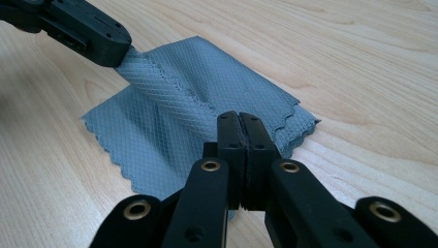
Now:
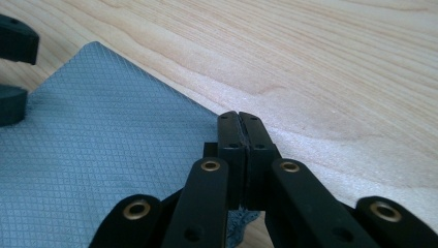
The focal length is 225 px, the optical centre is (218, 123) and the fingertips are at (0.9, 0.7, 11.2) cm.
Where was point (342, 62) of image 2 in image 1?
[358, 76]
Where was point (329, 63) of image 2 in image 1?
[349, 75]
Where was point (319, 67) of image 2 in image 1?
[341, 77]
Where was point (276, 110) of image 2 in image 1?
[308, 99]
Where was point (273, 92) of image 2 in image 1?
[307, 88]
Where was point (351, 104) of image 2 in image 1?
[362, 103]
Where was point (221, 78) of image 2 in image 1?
[271, 75]
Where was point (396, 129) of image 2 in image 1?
[392, 122]
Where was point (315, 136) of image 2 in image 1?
[334, 119]
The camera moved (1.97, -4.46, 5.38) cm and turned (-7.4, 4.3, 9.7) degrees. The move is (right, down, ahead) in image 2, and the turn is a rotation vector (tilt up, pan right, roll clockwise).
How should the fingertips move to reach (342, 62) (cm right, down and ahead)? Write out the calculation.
In image 1: (358, 76)
Lens distortion: small
Without the rotation = (358, 76) rotated by (7.4, -4.3, -9.7) degrees = (329, 26)
Shift in y = 26 − 62 = -36 px
Pixels from centre = 26 − 123 = -97 px
Depth = (focal length × move down − pixels from centre × move ahead) ÷ shift = (225 × (-4.46) − (-97) × 5.38) ÷ (-36) = (-1003.5 − (-521.86)) ÷ (-36) = -481.64 ÷ (-36) = 13.4 cm
Right of the camera = (x − centre x) × depth ÷ focal length = (342 − 218) × 13.4 ÷ 225 = 7.4 cm
Down from the camera = (y − centre y) × depth ÷ focal length = (62 − 123) × 13.4 ÷ 225 = -3.6 cm
From the fingertips = (right, down, depth) − fingertips = (7.4, -3.6, 13.4) − (0.9, 0.7, 11.2) = (6.5, -4.3, 2.2) cm
Is that point where the fingertips would close? no
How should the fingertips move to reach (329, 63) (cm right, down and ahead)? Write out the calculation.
In image 1: (349, 75)
Lens distortion: small
Without the rotation = (349, 75) rotated by (7.4, -4.3, -9.7) degrees = (320, 26)
Shift in y = 26 − 63 = -37 px
Pixels from centre = 26 − 123 = -97 px
Depth = (focal length × move down − pixels from centre × move ahead) ÷ shift = (225 × (-4.46) − (-97) × 5.38) ÷ (-37) = (-1003.5 − (-521.86)) ÷ (-37) = -481.64 ÷ (-37) = 13.0 cm
Right of the camera = (x − centre x) × depth ÷ focal length = (329 − 218) × 13.0 ÷ 225 = 6.4 cm
Down from the camera = (y − centre y) × depth ÷ focal length = (63 − 123) × 13.0 ÷ 225 = -3.5 cm
From the fingertips = (right, down, depth) − fingertips = (6.4, -3.5, 13.0) − (0.9, 0.7, 11.2) = (5.5, -4.2, 1.8) cm
Is that point where the fingertips would close? no
